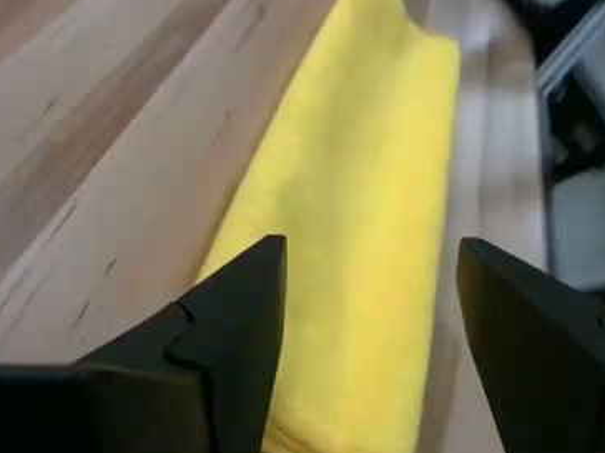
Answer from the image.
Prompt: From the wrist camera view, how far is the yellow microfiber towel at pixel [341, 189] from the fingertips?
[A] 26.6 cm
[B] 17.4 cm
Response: [B]

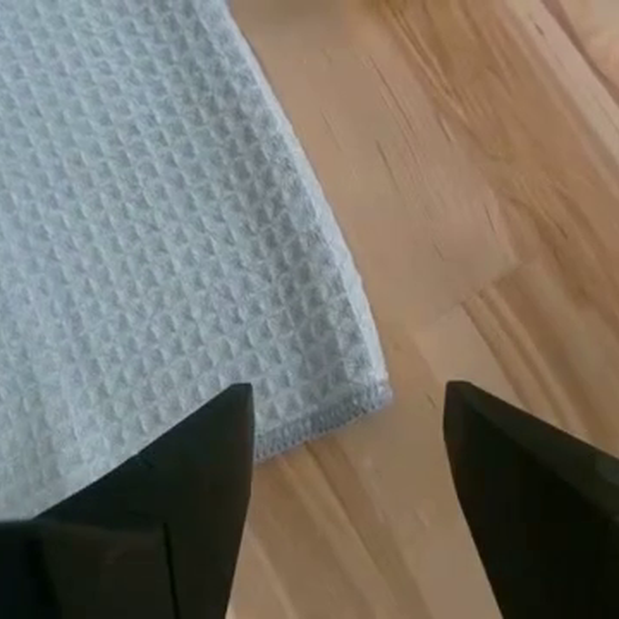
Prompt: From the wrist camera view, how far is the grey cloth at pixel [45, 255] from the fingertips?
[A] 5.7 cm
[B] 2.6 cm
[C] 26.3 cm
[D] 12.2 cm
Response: [D]

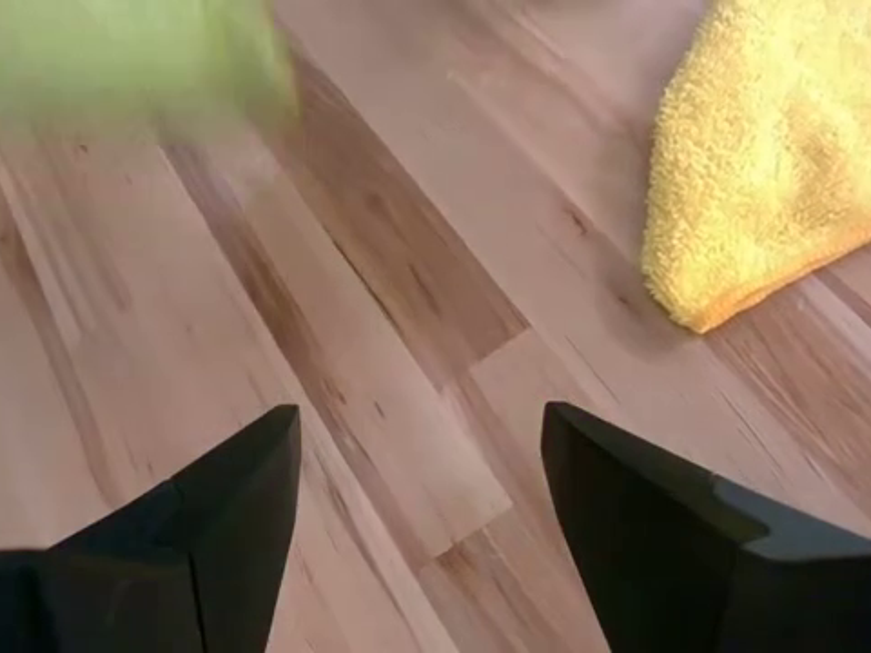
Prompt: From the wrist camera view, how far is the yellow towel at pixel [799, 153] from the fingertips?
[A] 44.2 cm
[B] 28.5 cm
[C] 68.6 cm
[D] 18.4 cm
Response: [D]

